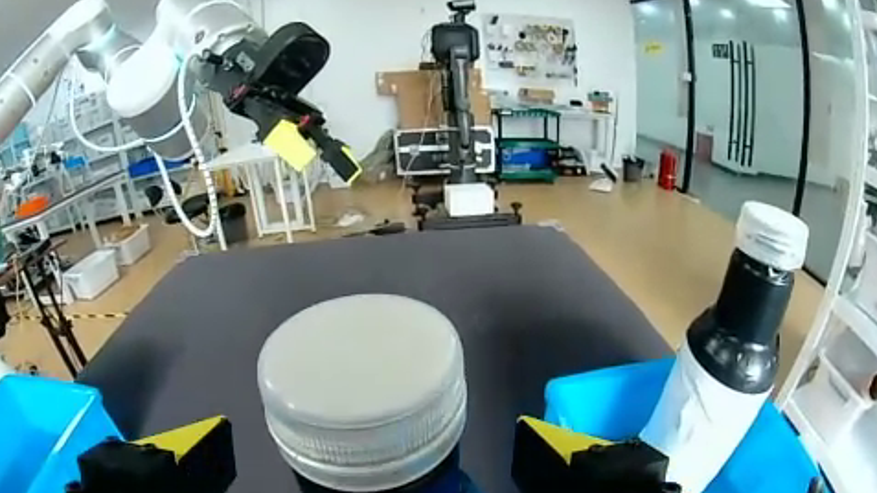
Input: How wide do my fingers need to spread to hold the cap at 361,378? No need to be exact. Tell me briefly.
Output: 36mm or so.
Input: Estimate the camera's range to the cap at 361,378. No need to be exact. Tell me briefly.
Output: 65mm, roughly.
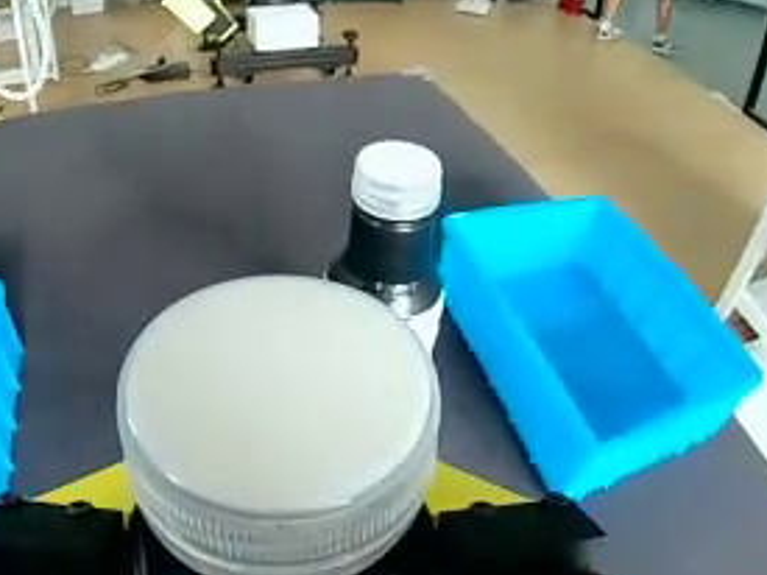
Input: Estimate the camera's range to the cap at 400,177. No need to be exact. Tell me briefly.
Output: 252mm, roughly.
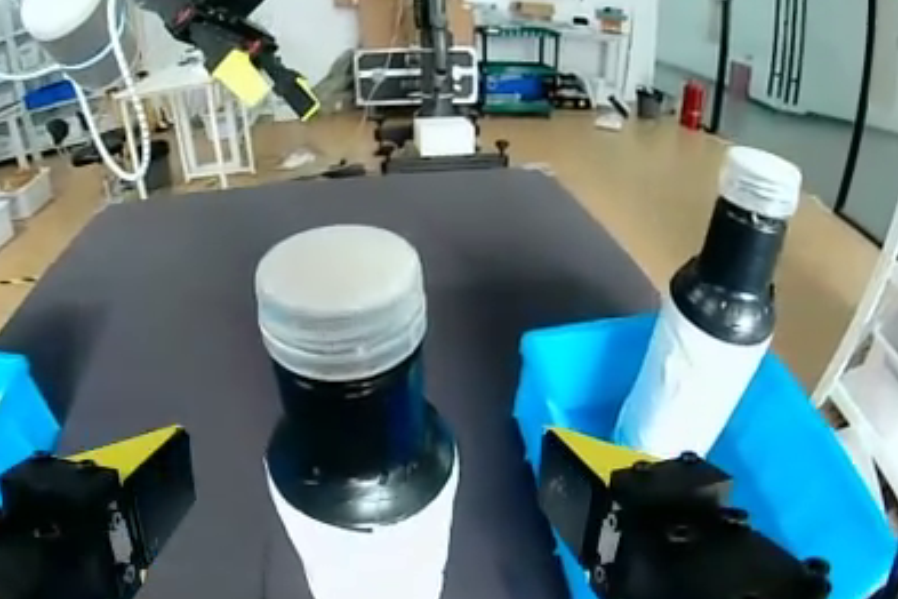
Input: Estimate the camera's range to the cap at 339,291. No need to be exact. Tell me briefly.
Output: 104mm, roughly.
